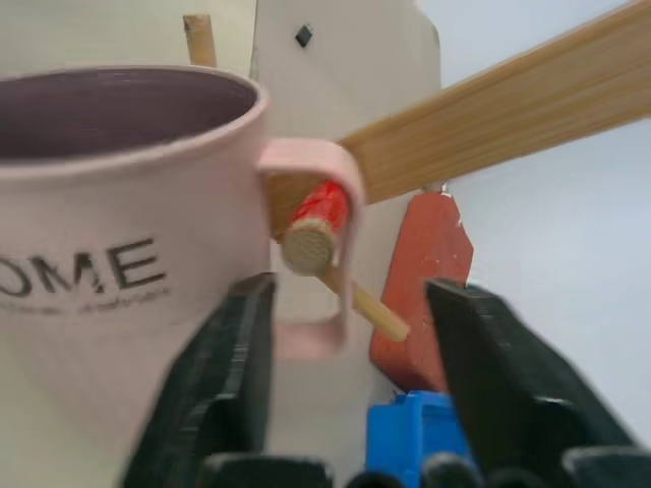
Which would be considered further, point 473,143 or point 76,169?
point 473,143

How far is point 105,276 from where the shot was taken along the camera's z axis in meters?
0.088

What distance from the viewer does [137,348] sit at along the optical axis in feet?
0.344

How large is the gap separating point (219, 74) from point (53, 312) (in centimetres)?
8.0

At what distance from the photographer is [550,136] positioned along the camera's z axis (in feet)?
0.331

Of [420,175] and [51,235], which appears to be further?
[420,175]

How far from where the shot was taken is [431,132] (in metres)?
0.109

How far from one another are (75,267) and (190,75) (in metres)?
0.066

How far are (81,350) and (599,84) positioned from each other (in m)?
0.143

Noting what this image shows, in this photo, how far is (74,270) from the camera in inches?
3.38

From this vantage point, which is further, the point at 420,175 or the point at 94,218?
the point at 420,175

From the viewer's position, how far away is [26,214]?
7.6 cm

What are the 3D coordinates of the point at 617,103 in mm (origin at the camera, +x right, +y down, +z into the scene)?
(69, -33, 92)

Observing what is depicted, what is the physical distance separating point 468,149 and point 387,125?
0.023m

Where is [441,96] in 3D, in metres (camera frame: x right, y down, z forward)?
(0.032, -0.038, 0.104)

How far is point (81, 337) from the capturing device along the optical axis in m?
0.100

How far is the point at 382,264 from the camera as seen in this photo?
0.427 meters

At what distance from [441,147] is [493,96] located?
0.018m

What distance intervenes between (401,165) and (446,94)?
23mm

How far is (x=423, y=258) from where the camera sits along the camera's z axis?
1.347 ft

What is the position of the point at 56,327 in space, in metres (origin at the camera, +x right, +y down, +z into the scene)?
(-0.065, 0.021, 0.097)
